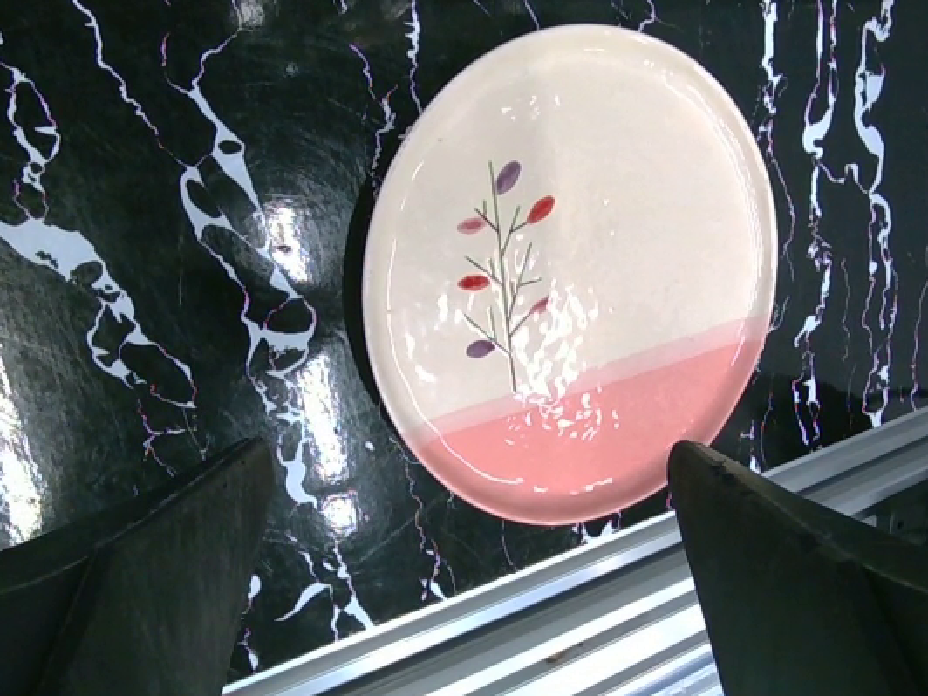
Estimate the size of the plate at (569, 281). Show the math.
Physical size ~ 20.7 cm
Opposite edges: (569, 27), (569, 522)
Size in the image = 522 - 27 = 495 px
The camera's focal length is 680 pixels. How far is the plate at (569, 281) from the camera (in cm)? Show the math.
Depth = focal length * physical size / size in the image = 680 * 20.7 / 495 = 28.4 cm
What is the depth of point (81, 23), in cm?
20.3
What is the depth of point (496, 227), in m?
0.268
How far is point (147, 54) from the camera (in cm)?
21.2
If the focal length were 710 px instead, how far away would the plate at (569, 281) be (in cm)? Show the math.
Depth = focal length * physical size / size in the image = 710 * 20.7 / 495 = 29.7 cm
